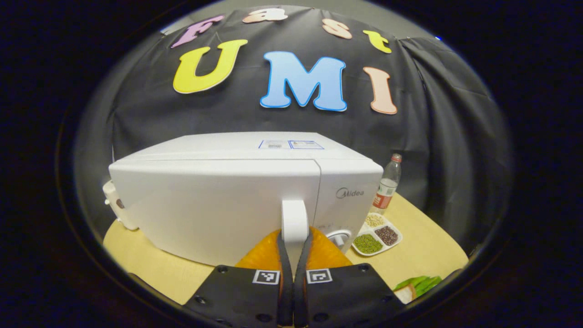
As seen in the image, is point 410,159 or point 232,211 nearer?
point 232,211

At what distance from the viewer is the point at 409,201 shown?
680 millimetres

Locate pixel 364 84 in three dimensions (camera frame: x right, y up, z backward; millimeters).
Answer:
(332, 430, -508)

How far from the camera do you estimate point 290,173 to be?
12.3 centimetres

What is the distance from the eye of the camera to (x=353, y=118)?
0.550 metres

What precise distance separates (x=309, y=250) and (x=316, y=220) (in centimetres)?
5.8

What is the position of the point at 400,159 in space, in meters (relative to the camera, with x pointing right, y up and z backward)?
(0.321, 0.027, -0.344)

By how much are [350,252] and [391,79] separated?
900mm

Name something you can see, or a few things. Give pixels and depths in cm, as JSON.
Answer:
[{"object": "microwave", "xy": [218, 200], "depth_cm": 12.5}]

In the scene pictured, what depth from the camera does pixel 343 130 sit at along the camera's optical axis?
1.840 feet

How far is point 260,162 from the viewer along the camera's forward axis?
12.9cm

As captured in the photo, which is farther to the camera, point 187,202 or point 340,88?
point 340,88

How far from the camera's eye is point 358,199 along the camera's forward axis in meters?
0.145

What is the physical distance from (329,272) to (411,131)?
874mm

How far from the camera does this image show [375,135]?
579mm

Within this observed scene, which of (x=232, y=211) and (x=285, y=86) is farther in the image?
(x=285, y=86)

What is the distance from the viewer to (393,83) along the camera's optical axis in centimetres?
51.2

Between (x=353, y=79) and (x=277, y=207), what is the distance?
26.56 inches
